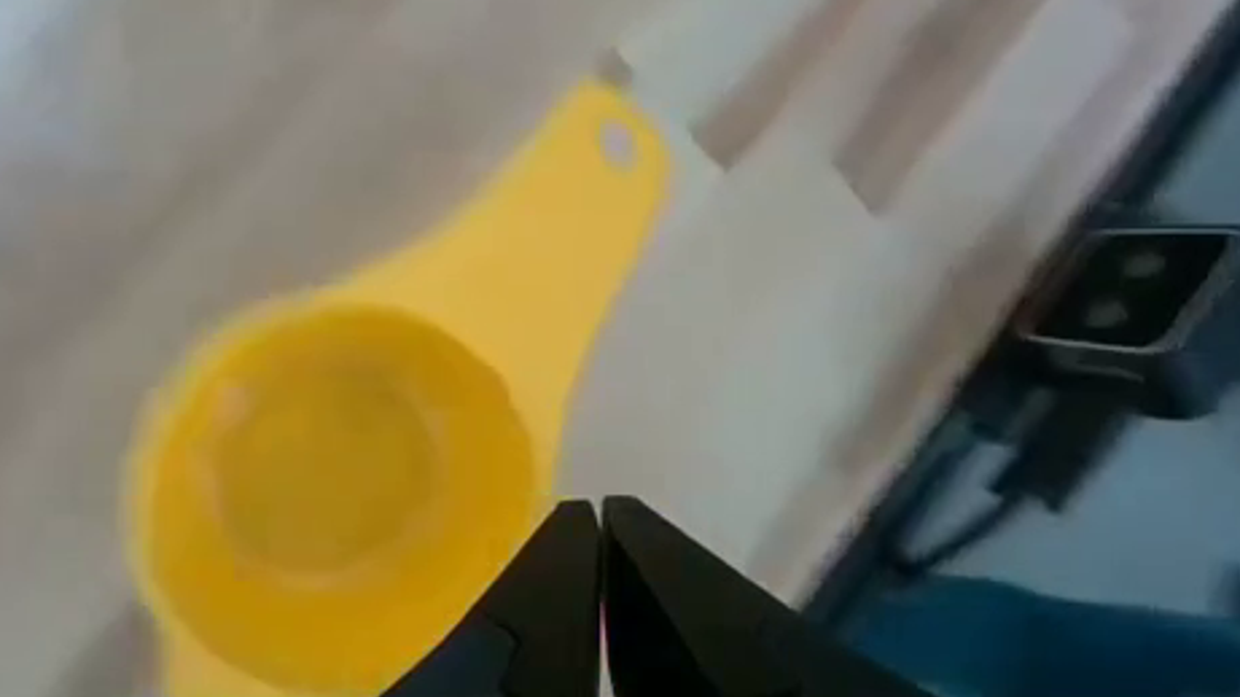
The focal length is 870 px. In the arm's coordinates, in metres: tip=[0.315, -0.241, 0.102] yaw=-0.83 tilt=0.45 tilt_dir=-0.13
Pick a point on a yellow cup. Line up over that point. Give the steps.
Yellow cup: at (353, 477)
Going straight down, the gripper lands at: (414, 443)
Offset right in the image ~ -0.014 m
Offset up in the image ~ -0.008 m
Image right, in the arm's axes = (cos(yaw), sin(yaw)) = (cos(-0.83), sin(-0.83)) = (0.675, -0.738)
Image up, in the arm's axes = (-sin(yaw), cos(yaw)) = (0.738, 0.675)
Move = offset right * image right + offset up * image up = -0.014 * (0.675, -0.738) + (-0.008) * (0.738, 0.675) = (-0.015, 0.005) m
Target = tip + move = (0.315, -0.241) + (-0.015, 0.005) = (0.300, -0.236) m
Distance to move = sqrt((-0.015)**2 + 0.005**2) = 0.016 m
Lined up to begin with (within 0.02 m)? 0.016 < 0.02, so yes
